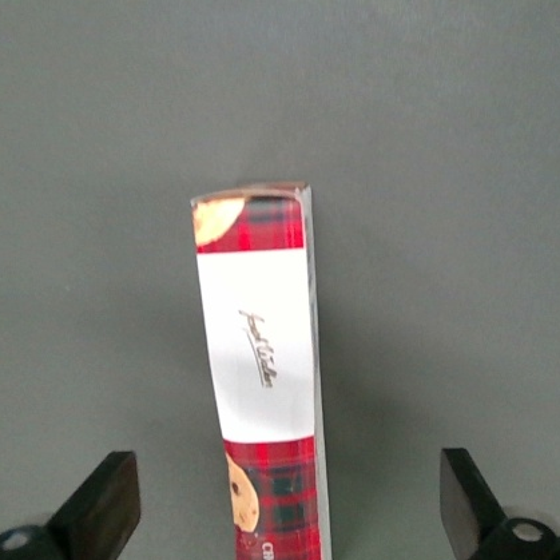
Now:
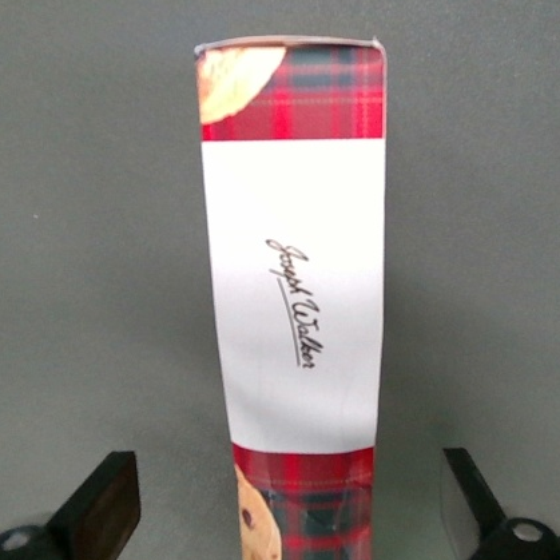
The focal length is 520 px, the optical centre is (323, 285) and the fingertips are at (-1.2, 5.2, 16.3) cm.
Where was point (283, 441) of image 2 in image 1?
[255, 434]
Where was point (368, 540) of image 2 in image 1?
[315, 498]
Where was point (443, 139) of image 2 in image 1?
[362, 222]
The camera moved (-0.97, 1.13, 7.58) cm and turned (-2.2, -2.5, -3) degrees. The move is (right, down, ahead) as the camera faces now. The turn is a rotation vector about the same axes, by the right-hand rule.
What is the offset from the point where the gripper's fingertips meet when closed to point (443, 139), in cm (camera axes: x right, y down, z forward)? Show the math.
Match in image 1: (362, 222)
Lens distortion: small
Corrected for the turn = (362, 222) rotated by (2.2, 2.5, 3) degrees = (389, 204)
Disparity in y = 204 - 139 = 65 px
Pixels from centre = 204 - 285 = -81 px
Depth = (focal length * move down - pixels from centre * move ahead) / disparity = (520 * 1.13 - (-81) * 7.58) / 65 = (587.6 - (-613.98)) / 65 = 1201.58 / 65 = 18.5 cm
Right of the camera = (x - centre x) * depth / focal length = (443 - 323) * 18.5 / 520 = 4.3 cm
Down from the camera = (y - centre y) * depth / focal length = (139 - 285) * 18.5 / 520 = -5.2 cm
Offset = (right, down, depth) - fingertips = (4.3, -5.2, 18.5) - (-1.2, 5.2, 16.3) = (5.5, -10.4, 2.2) cm
Between the fingers? no
